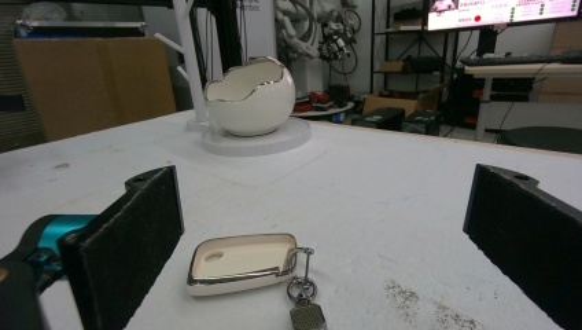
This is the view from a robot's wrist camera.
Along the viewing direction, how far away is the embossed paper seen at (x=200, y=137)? I'd need a view that shows the embossed paper, and this one doesn't.
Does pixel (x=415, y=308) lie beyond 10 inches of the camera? no
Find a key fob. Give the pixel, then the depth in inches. (x=242, y=261), 7.6 inches
